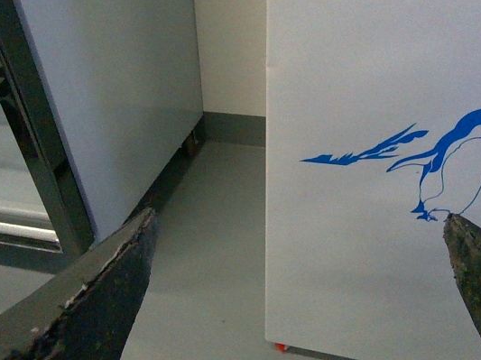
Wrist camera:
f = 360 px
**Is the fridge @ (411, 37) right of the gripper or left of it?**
right

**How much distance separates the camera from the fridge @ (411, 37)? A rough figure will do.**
29cm

